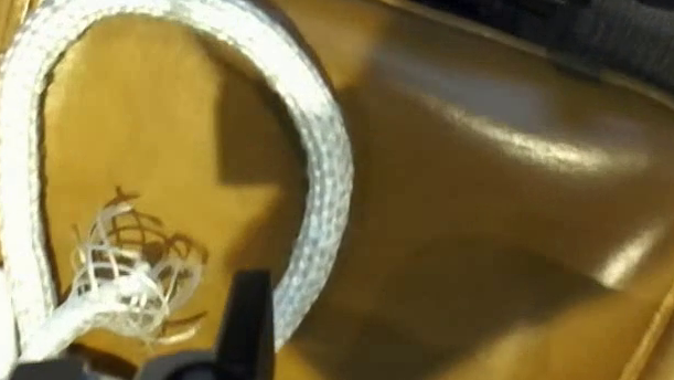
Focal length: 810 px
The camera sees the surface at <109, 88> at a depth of 26.0 centimeters.
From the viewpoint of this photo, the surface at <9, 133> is 25.8 centimeters away.
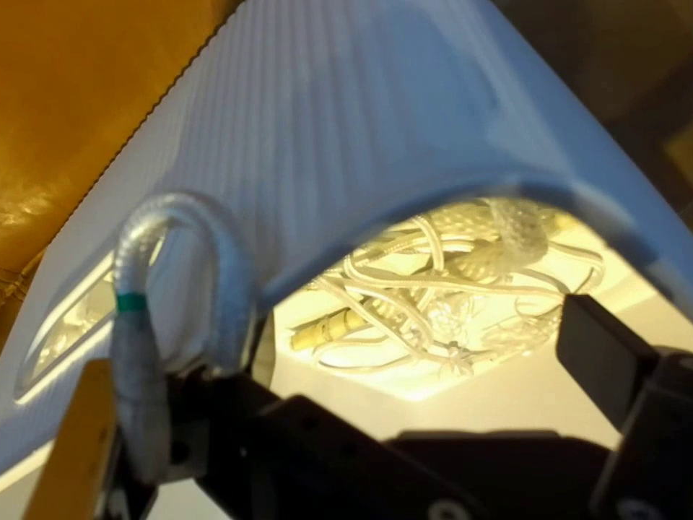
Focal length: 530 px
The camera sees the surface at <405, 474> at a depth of 7.6 centimeters.
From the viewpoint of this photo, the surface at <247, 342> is 11.6 centimeters away.
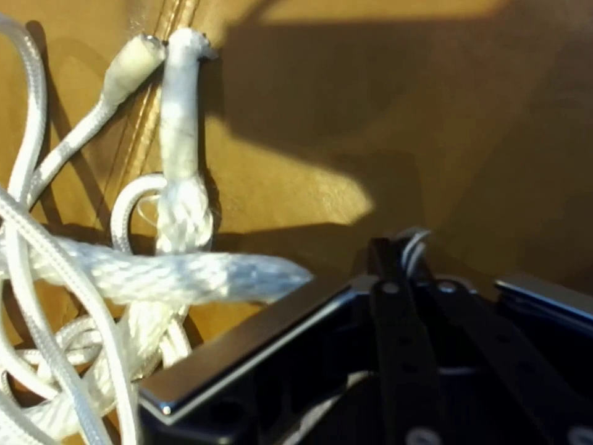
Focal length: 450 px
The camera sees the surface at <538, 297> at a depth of 11.6 centimeters.
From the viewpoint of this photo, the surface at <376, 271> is 14.7 centimeters away.
